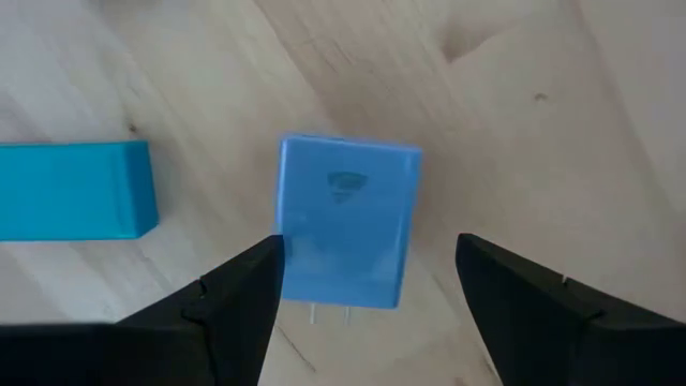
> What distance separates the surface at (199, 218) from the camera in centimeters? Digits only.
13.8
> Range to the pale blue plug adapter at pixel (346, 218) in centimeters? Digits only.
10.5
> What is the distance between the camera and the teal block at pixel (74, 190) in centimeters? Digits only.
11.9
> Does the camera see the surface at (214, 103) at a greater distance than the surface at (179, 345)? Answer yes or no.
yes
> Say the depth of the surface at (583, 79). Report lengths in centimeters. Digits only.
12.4
